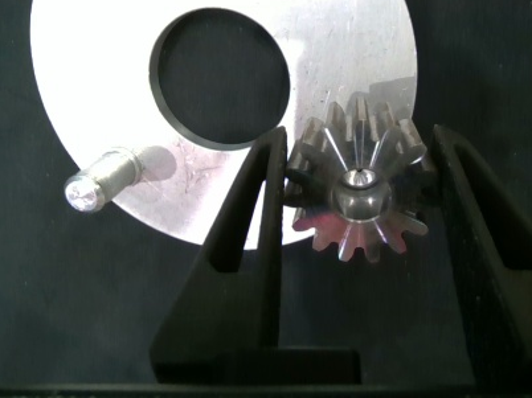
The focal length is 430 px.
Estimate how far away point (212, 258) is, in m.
0.08
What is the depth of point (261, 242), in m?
0.08
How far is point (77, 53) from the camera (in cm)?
15.1
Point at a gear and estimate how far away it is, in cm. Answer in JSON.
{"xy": [357, 168], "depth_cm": 10.7}
